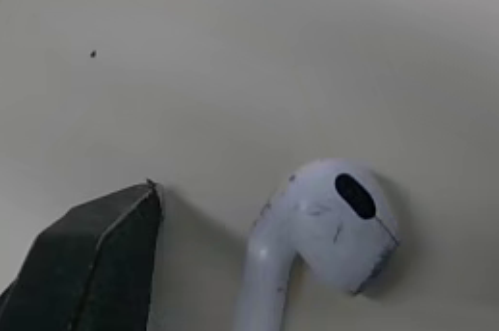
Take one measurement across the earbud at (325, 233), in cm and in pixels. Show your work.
Real span ≈ 2.8 cm
Opposite edges: (233, 321), (378, 183)
Span in pixels = √((378 - 233)² + (321 - 183)²) = 200 px
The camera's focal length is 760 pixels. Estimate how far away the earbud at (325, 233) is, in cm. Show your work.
Depth = focal length × real span / span in pixels = 760 × 2.8 / 200 = 10.6 cm
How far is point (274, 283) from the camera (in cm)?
10.5
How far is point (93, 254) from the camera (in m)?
0.076
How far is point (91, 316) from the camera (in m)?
0.071
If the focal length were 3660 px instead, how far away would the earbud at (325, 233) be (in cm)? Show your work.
Depth = focal length × real span / span in pixels = 3660 × 2.8 / 200 = 51.2 cm
